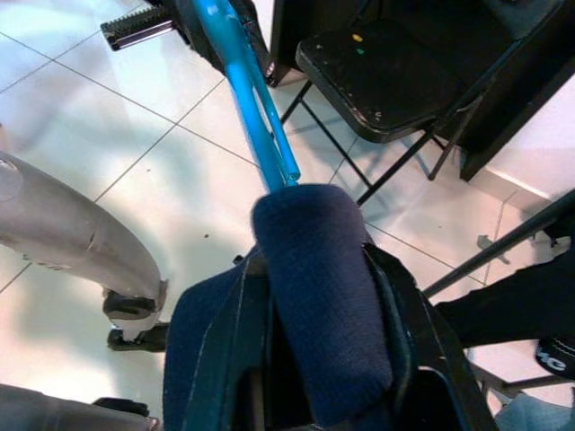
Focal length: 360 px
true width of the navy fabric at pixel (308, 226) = 0.8in
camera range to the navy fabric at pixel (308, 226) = 3.0in
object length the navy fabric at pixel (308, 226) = 1.8in
